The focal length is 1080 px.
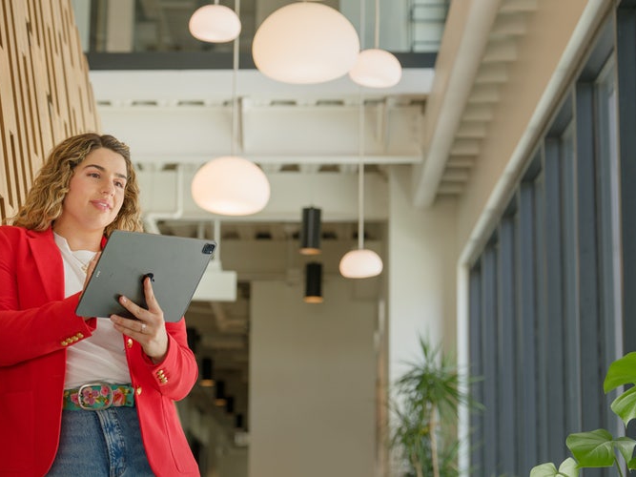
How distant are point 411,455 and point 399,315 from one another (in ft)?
5.95

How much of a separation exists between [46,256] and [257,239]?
10932mm

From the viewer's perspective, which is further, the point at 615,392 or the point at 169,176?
the point at 169,176

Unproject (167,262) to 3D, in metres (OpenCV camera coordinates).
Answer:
(-0.31, 0.05, 2.23)

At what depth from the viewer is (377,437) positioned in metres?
12.9

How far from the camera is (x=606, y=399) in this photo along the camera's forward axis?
15.4 ft

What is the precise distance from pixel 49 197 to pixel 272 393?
1116 centimetres

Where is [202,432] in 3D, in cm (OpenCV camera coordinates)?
(-275, 463, 2579)

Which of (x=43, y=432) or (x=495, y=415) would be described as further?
(x=495, y=415)

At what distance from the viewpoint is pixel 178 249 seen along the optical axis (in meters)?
2.24

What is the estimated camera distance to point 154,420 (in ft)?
7.35

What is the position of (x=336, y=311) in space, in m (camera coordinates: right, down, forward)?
(0.23, 0.91, 13.53)

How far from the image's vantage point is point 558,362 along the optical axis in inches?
224

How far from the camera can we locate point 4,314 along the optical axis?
2.18m

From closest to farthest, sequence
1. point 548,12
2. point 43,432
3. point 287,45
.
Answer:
point 43,432
point 287,45
point 548,12

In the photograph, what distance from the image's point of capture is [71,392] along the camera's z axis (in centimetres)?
220

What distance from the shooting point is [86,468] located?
2147 mm

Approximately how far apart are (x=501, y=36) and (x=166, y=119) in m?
3.47

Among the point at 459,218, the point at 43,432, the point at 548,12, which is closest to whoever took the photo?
the point at 43,432

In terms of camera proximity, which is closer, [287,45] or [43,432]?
[43,432]

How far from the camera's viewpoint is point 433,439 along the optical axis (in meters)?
8.11

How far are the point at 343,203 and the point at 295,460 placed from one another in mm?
4131

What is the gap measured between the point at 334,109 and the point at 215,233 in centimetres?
282
